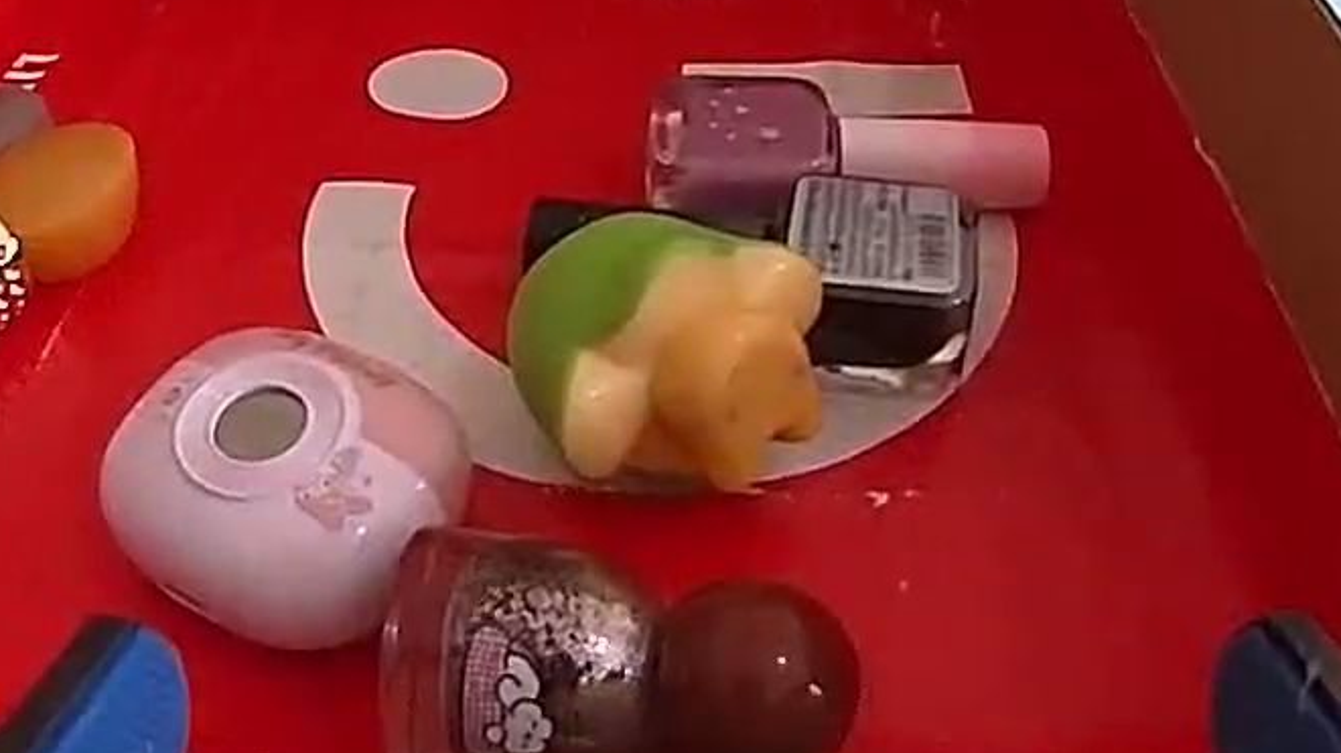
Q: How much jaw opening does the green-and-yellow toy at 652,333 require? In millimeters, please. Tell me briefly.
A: The green-and-yellow toy at 652,333 is roughly 43 millimeters across.
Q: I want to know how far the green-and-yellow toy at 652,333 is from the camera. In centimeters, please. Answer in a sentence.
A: From the lens, the green-and-yellow toy at 652,333 is about 17 centimeters away.
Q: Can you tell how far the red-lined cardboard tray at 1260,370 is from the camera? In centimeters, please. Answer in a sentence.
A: The red-lined cardboard tray at 1260,370 has a depth from the camera of 18 centimeters.
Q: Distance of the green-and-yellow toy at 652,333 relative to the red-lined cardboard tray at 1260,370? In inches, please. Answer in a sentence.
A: Measured point to point, the red-lined cardboard tray at 1260,370 and the green-and-yellow toy at 652,333 are 4 inches apart.
